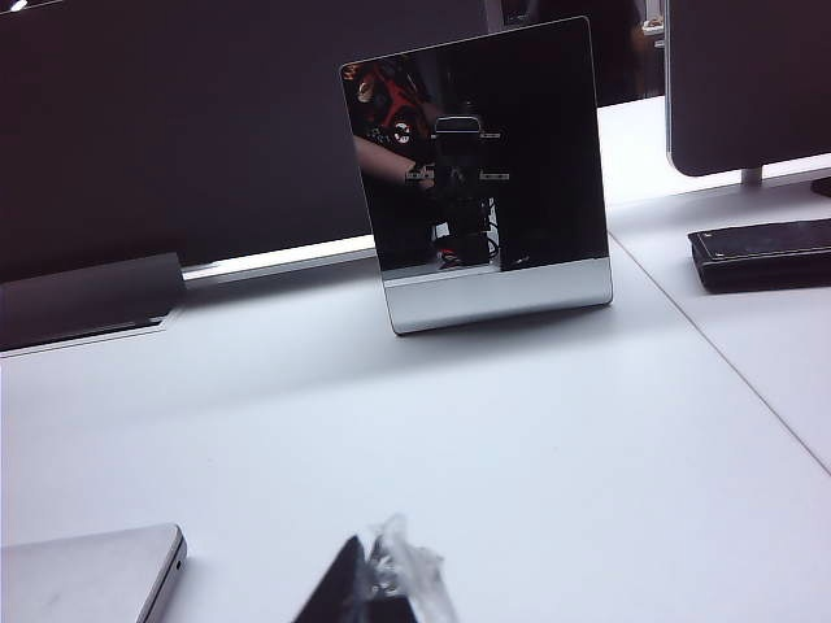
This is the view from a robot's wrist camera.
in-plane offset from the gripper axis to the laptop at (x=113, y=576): left by 15cm, down by 20cm
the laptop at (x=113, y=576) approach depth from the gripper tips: 12cm
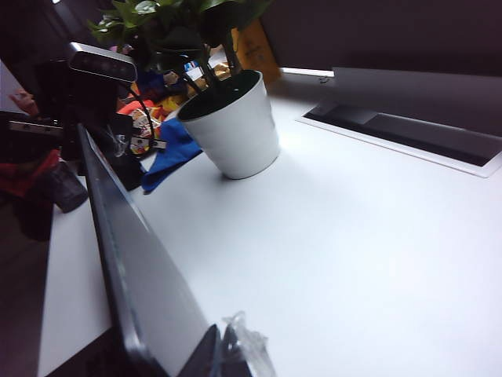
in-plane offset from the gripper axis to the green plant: left by 10cm, up by 1cm
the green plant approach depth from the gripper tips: 40cm
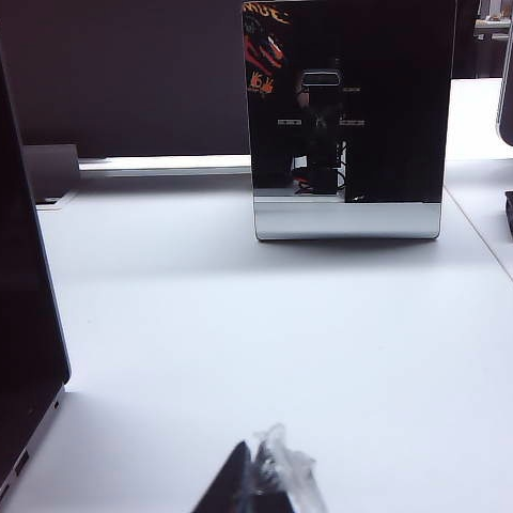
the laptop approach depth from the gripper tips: 16cm
